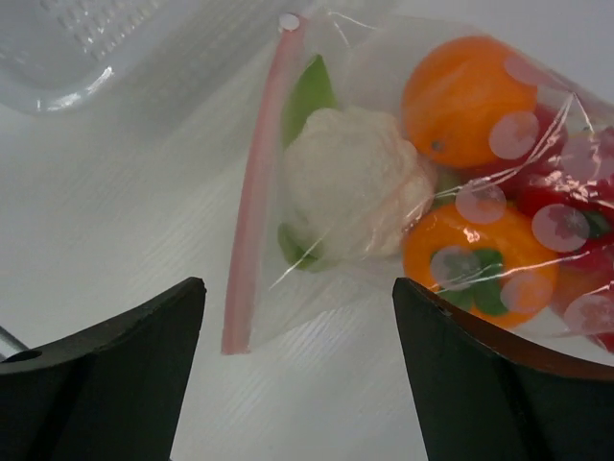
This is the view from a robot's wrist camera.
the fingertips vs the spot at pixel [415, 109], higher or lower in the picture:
lower
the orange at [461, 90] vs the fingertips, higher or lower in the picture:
higher
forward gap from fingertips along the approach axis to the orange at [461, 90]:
11.1 centimeters
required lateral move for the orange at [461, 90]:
right
